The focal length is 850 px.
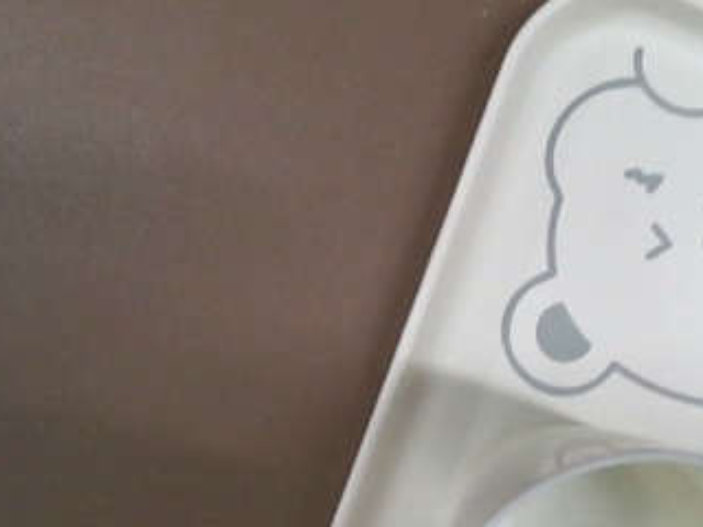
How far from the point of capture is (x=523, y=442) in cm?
20.5

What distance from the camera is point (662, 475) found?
0.666 ft

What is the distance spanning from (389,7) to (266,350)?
9.1 cm

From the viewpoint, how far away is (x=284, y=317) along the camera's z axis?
0.719 ft

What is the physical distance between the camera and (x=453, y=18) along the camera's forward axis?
0.712 feet

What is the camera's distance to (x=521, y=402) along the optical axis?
20.9cm

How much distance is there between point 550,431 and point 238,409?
79mm

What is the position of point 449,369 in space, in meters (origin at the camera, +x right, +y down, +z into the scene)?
(0.024, 0.026, 0.210)

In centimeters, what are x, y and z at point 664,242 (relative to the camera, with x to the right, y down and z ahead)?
(7.9, -0.6, 20.7)

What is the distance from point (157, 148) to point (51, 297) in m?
0.045

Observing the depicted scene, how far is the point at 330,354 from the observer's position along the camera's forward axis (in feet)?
0.716

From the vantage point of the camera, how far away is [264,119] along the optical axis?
0.220 meters

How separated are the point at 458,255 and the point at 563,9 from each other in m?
0.064

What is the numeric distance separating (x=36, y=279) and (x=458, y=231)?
0.104m

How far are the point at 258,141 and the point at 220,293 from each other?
0.127 feet

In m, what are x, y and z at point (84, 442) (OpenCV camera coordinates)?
(-0.066, 0.045, 0.223)

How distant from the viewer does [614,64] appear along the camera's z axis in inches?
8.20

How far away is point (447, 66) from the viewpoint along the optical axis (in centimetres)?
21.7
